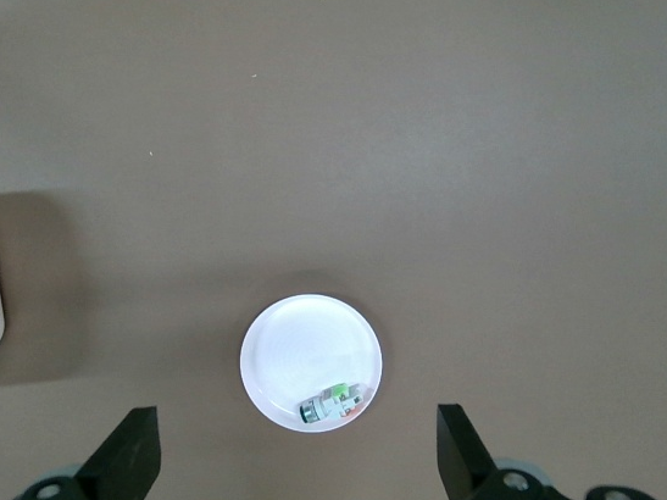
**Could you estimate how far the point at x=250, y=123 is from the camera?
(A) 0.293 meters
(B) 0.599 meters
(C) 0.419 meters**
B

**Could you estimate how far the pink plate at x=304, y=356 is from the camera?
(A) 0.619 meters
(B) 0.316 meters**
A

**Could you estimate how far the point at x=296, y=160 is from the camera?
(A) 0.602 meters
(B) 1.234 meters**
A

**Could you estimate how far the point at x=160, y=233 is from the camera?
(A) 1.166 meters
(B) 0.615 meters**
B

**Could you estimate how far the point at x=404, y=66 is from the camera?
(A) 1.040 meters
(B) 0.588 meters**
B

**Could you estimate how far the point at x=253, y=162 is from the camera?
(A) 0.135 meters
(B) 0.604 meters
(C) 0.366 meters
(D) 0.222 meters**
B

